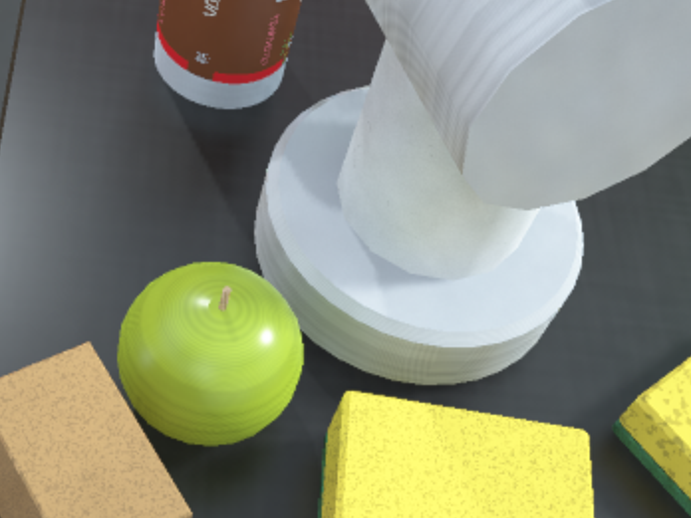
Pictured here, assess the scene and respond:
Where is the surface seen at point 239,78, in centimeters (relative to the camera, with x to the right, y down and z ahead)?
(-4.3, -7.4, 47.1)

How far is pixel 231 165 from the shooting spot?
0.467 m

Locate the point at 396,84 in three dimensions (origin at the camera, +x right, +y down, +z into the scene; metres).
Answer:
(0.016, -0.055, 0.363)

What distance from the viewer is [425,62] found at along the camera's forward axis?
0.321 m

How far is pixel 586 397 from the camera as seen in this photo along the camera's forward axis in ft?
1.442

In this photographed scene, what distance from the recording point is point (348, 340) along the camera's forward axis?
409 millimetres

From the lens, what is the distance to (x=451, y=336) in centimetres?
40.0

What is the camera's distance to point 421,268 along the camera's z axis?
1.339ft

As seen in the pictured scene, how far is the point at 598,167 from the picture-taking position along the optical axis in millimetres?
351

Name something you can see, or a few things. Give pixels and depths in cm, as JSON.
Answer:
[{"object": "box", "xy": [78, 489], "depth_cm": 30.8}]

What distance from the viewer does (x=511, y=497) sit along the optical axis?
1.207 ft
